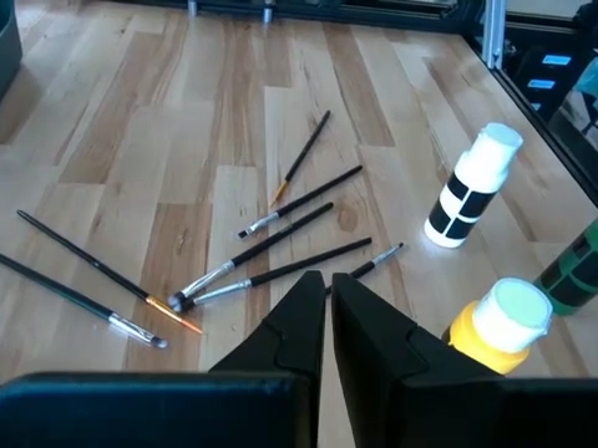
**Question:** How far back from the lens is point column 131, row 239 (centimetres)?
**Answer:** 29.0 centimetres

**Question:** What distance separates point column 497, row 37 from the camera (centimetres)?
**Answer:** 57.2 centimetres

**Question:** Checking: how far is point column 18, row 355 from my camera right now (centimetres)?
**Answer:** 22.4 centimetres

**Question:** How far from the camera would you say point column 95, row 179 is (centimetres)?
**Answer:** 32.5 centimetres

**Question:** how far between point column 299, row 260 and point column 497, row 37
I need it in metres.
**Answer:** 0.488 metres

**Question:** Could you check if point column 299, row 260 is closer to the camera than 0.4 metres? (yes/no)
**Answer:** yes

